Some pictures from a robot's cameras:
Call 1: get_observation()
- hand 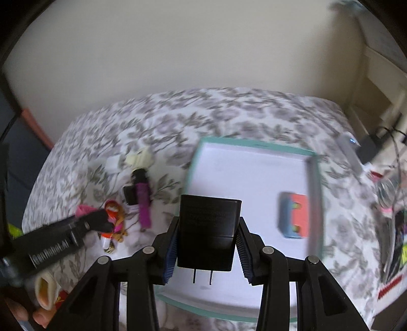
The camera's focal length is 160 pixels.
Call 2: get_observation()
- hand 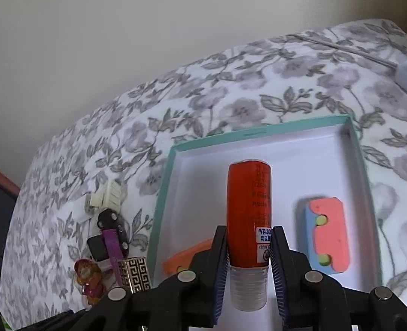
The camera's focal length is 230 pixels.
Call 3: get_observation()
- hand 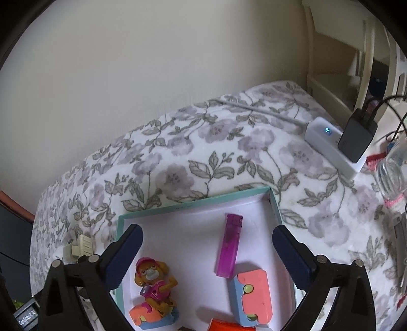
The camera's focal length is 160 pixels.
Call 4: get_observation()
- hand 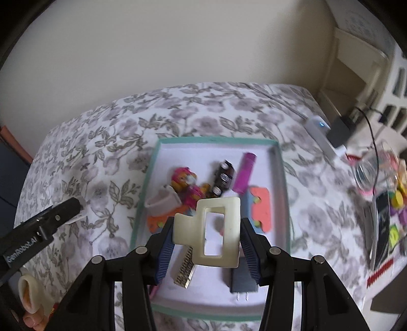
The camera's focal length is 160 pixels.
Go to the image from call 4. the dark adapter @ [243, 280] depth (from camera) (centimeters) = 16.5
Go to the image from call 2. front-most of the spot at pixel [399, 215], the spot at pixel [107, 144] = spot at pixel [399, 215]
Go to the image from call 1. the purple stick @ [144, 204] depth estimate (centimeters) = 25.3
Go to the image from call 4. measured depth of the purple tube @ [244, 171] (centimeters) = 25.7
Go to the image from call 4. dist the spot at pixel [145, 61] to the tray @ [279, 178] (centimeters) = 50.0
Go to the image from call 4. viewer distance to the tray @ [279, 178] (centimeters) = 24.6
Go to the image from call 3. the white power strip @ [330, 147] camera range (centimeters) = 17.8
